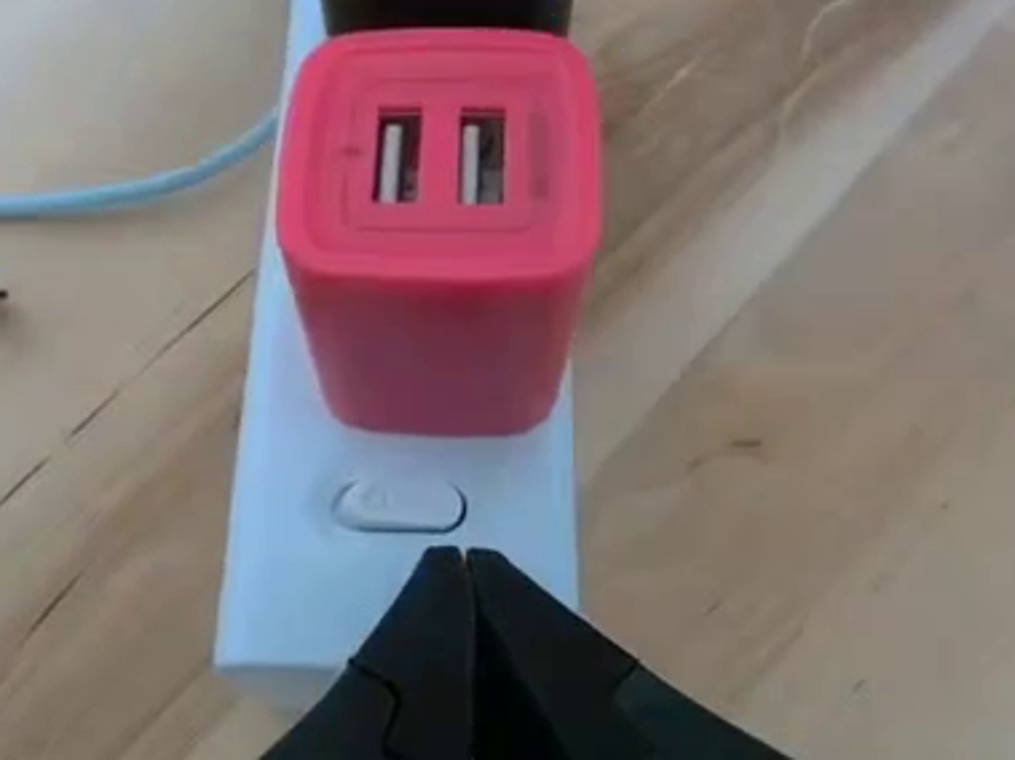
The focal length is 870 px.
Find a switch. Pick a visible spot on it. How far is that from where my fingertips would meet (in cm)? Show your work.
Where the fingertips would meet: pixel (467, 592), depth ≈ 11.0 cm
Switch: pixel (405, 504), depth ≈ 11.4 cm
Forward = object depth - fingertip depth = 11.4 - 11.0 = 0.4 cm
Right of the fingertips ≈ -0.8 cm
Down from the fingertips ≈ -1.1 cm
Straight-line distance = √(forward² + right² + down²) = √(0.4² + (-0.8)² + (-1.1)²) = 1.4 cm
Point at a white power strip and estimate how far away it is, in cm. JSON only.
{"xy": [330, 541], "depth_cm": 11.5}
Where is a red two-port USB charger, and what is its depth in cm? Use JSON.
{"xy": [440, 220], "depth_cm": 8.6}
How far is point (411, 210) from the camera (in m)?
0.087
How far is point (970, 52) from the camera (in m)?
0.182
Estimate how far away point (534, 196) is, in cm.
8.7
